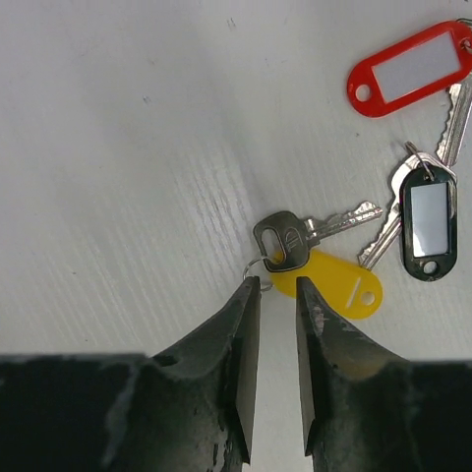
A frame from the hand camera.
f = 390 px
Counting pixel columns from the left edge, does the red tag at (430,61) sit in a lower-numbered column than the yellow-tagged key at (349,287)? no
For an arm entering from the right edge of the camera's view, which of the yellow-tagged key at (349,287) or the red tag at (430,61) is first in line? the red tag
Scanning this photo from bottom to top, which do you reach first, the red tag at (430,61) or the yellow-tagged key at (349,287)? the yellow-tagged key
